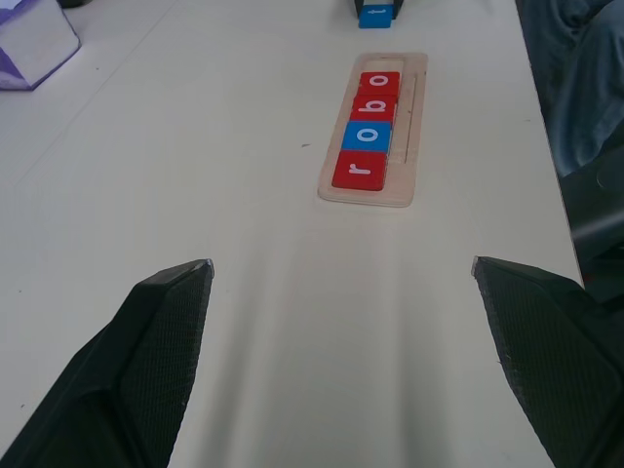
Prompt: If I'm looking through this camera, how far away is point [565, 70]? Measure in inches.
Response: Around 30.5 inches

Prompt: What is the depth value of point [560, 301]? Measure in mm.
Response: Around 71 millimetres

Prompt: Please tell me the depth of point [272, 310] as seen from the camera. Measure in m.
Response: Around 0.200 metres

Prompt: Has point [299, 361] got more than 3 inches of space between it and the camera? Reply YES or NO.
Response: YES

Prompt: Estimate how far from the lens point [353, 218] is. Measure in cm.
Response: Around 22.8 centimetres

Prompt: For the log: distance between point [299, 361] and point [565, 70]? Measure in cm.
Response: Around 88.5 centimetres

